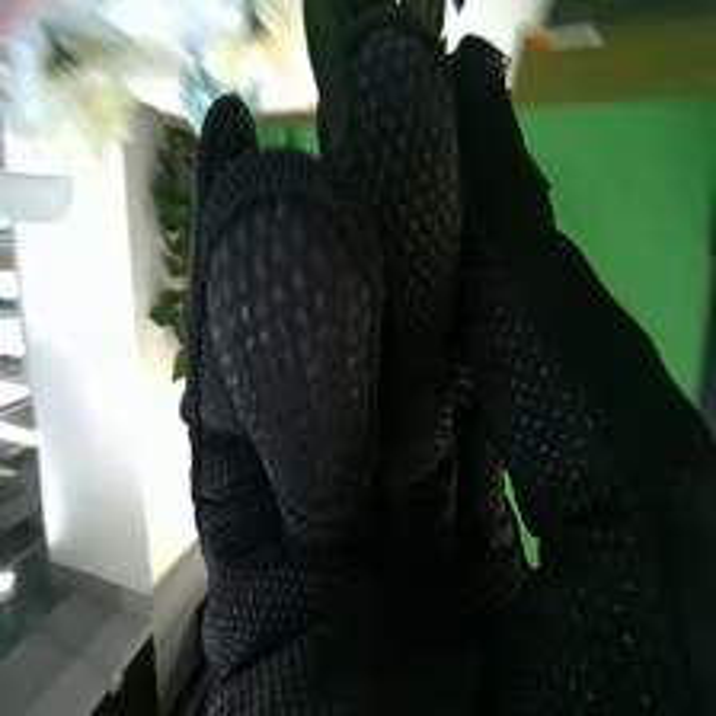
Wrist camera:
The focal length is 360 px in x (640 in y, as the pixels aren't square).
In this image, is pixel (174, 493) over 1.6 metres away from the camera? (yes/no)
Yes
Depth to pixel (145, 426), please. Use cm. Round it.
About 279 centimetres
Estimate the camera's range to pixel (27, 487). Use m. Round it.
About 3.57 metres
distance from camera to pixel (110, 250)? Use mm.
About 2624 millimetres
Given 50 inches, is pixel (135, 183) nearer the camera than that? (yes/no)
No
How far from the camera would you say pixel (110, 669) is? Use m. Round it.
About 2.65 metres
